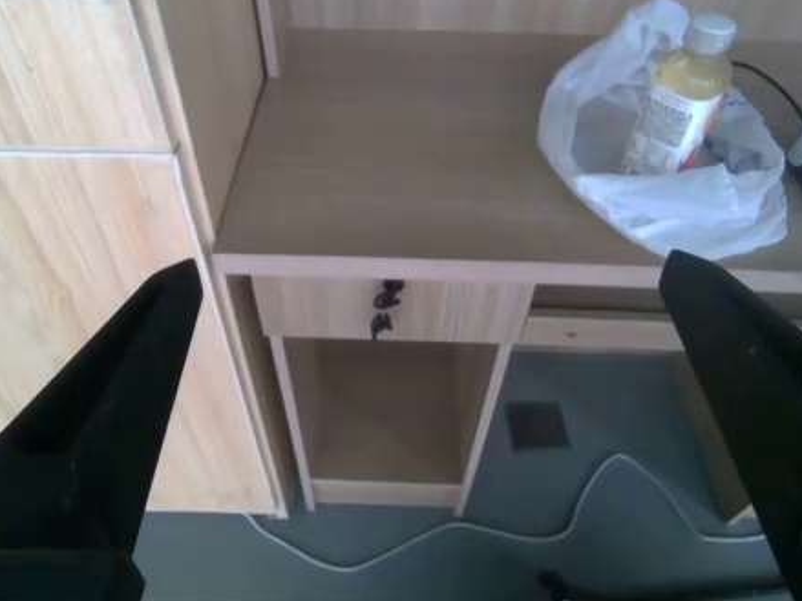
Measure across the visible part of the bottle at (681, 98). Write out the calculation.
Real size: about 6.1 cm
Opposite edges: (652, 85), (714, 112)
Size in pixels = sqrt((714 - 652)^2 + (112 - 85)^2) = 68 px
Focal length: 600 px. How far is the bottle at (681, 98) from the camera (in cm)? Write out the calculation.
Depth = focal length * real size / size in pixels = 600 * 6.1 / 68 = 53.8 cm
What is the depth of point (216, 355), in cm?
68.2
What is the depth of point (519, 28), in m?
0.83
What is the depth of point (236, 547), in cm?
105.0
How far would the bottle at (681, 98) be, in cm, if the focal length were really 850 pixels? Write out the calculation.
Depth = focal length * real size / size in pixels = 850 * 6.1 / 68 = 76.2 cm
